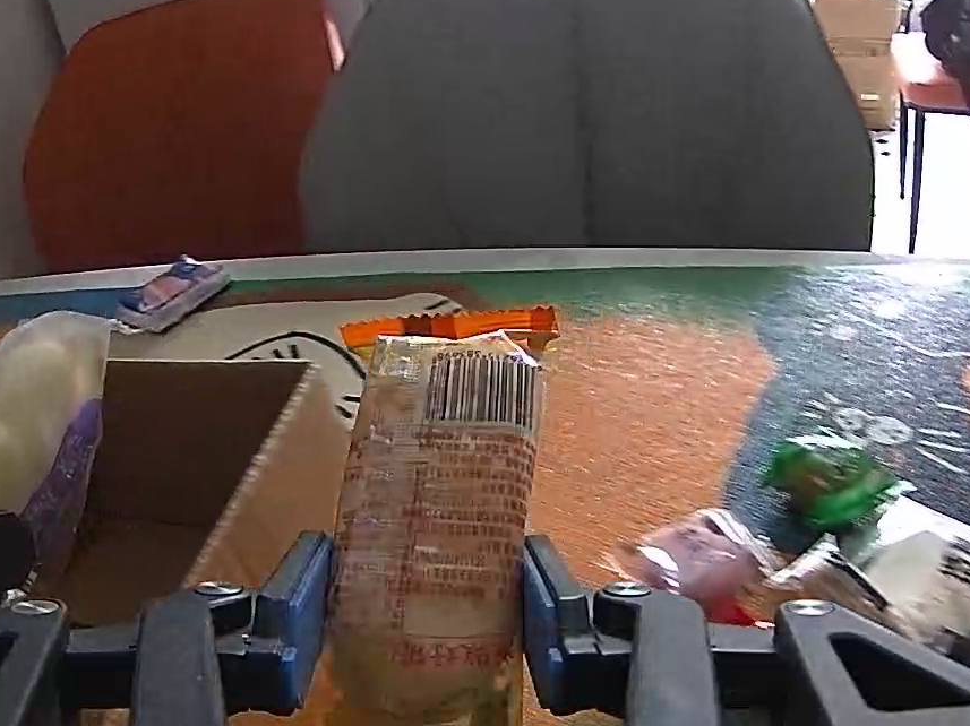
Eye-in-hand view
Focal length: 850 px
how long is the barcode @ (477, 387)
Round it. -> 2 centimetres
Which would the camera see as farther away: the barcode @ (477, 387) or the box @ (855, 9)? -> the box
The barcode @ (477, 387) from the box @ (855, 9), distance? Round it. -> 251 centimetres
